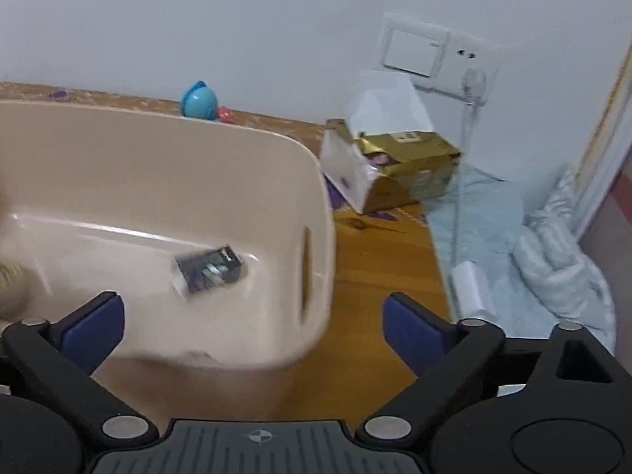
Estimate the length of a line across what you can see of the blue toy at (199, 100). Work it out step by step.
True size ≈ 4.3 cm
Opposite edges: (181, 100), (218, 101)
Size in pixels = √((218 - 181)² + (101 - 100)²) = 37 px
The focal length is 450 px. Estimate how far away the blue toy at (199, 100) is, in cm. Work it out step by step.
Distance from the camera = focal length · true size / size in pixels = 450 · 4.3 / 37 = 52.3 cm
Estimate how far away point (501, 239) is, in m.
0.52
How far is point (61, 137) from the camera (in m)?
0.34
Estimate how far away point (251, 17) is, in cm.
54.6
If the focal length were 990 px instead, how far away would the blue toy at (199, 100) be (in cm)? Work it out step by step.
Distance from the camera = focal length · true size / size in pixels = 990 · 4.3 / 37 = 115.1 cm
